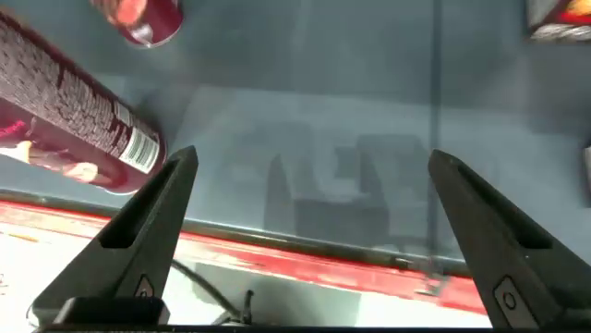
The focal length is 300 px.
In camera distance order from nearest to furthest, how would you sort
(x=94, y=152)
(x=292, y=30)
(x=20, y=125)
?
(x=20, y=125) < (x=94, y=152) < (x=292, y=30)

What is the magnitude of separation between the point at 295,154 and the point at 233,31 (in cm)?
14.9

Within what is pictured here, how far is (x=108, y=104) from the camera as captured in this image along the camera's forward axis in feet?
0.619

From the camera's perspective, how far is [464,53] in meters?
0.259

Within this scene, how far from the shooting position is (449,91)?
9.81 inches

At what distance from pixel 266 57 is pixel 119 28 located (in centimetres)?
14.4

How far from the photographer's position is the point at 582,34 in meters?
0.236

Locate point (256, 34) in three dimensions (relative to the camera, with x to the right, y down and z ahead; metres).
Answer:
(-0.038, -0.131, 0.292)

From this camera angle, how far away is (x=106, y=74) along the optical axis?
0.300m

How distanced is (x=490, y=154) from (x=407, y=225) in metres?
0.086

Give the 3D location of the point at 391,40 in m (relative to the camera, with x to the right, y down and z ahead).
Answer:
(0.088, -0.117, 0.273)

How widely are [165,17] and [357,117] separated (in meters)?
0.206

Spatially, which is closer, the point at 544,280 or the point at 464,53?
the point at 544,280

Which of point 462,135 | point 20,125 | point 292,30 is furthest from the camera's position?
point 292,30

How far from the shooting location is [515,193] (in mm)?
215

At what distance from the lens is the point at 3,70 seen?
5.00 inches

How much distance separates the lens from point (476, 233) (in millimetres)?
91

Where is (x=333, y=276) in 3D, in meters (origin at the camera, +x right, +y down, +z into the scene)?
(0.028, 0.079, 0.219)

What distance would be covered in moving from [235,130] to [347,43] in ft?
0.432

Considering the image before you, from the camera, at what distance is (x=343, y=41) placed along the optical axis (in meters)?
0.278

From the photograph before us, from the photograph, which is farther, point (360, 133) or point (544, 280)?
point (360, 133)

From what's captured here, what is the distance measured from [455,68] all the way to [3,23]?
294 mm

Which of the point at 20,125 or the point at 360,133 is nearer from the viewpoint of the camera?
the point at 20,125
